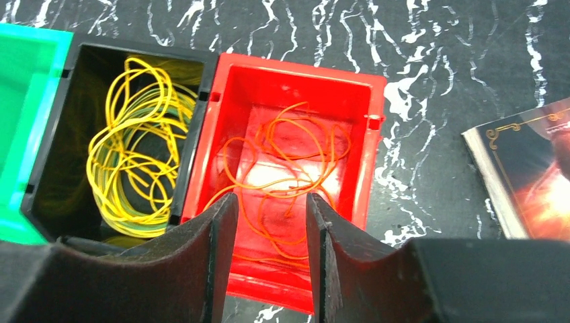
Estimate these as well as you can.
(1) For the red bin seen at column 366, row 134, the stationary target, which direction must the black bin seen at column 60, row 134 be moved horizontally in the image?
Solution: right
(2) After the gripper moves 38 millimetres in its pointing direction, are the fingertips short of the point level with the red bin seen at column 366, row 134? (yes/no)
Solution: yes
